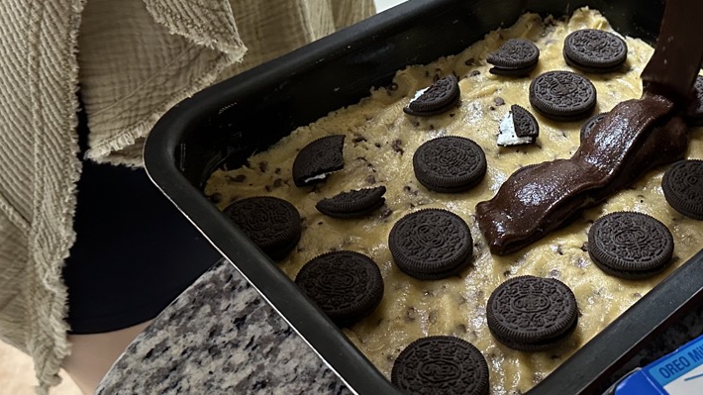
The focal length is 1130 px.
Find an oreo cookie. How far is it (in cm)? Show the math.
Position in the image: (443, 372)
Opposite edges: (393, 362), (490, 381)
Span in pixels = √((490 - 393)² + (381 - 362)²) = 99 px
Actual span ≈ 4.7 cm
Distance = focal length · actual span / span in pixels = 1130 · 4.7 / 99 = 53.6 cm
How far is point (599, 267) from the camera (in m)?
0.60
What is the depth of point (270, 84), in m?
0.65
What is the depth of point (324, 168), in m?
0.65
